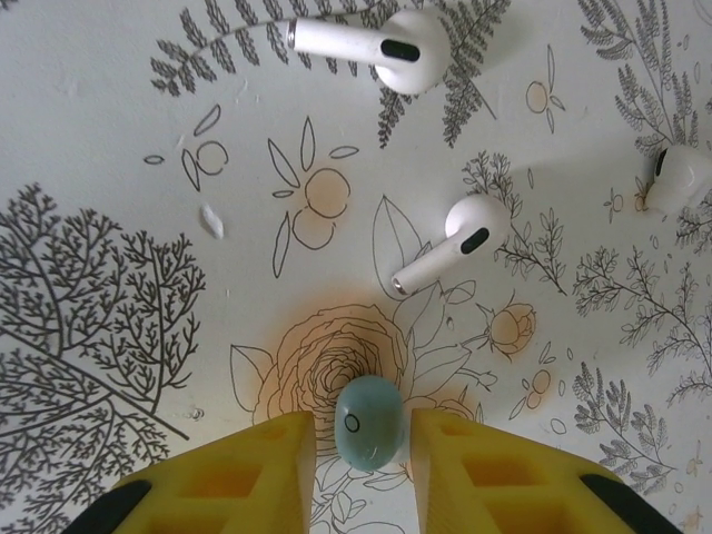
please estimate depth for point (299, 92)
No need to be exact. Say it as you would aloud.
eighty-five millimetres
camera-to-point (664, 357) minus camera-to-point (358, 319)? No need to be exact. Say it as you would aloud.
seventy-seven millimetres
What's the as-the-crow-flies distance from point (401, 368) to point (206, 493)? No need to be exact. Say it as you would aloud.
fifty-six millimetres
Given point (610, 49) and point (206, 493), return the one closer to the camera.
point (206, 493)
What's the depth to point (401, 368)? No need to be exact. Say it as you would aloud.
one hundred eleven millimetres
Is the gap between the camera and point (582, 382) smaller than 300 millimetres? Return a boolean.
true
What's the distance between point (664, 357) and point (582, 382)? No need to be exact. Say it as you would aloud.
fifty-five millimetres
